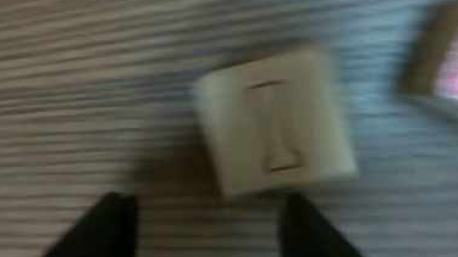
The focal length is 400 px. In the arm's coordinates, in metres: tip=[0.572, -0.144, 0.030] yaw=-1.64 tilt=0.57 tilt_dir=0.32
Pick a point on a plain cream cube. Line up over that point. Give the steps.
Plain cream cube: pixel (270, 115)
Going straight down, the gripper lands at: (214, 189)
Gap right in the picture ≈ 0.018 m
Gap up in the picture ≈ 0.024 m
Picture right, in the arm's axes = (cos(yaw), sin(yaw)) = (cos(-1.64), sin(-1.64)) = (-0.069, -0.998)
Picture up, in the arm's axes = (-sin(yaw), cos(yaw)) = (0.998, -0.069)
Move = gap right × picture right + gap up × picture up = 0.018 × (-0.069, -0.998) + 0.024 × (0.998, -0.069) = (0.023, -0.020) m
Target = tip + move = (0.572, -0.144) + (0.023, -0.020) = (0.595, -0.164) m
Distance to move = √(0.023² + (-0.020)²) = 0.030 m
Already lined up (within 0.02 m)? 0.030 ≥ 0.02, so no
